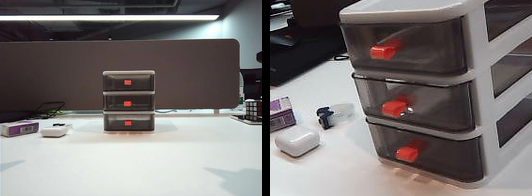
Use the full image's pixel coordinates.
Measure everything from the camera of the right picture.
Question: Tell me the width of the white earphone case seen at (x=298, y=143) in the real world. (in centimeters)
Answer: Around 4.8 cm.

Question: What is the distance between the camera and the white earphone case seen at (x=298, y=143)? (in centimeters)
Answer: Around 50.1 cm.

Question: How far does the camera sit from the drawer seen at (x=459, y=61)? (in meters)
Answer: Around 0.314 m.

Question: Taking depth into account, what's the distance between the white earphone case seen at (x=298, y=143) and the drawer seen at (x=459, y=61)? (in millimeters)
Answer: Around 243 mm.

